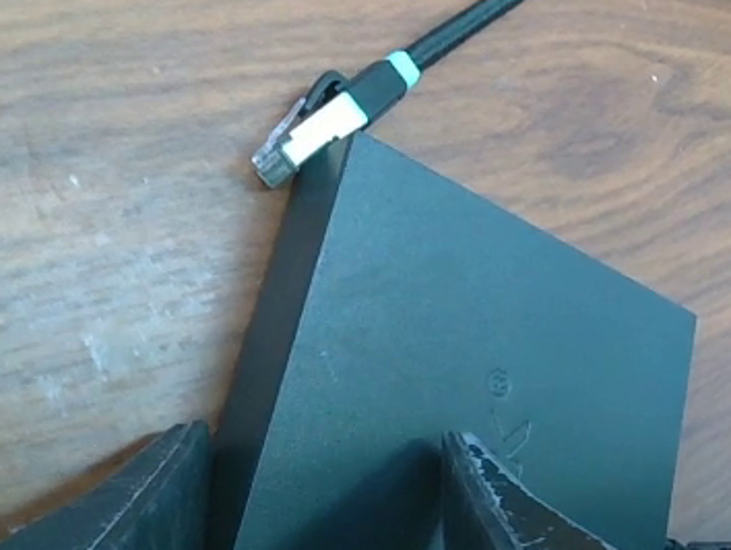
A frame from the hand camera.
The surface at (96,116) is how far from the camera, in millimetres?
155 millimetres

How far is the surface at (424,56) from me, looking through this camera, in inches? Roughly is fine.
8 inches

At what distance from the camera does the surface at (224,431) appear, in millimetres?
150 millimetres

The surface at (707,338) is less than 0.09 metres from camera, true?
No

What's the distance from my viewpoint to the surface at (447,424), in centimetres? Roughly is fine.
15 centimetres

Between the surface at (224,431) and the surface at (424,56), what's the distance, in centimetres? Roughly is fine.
10 centimetres

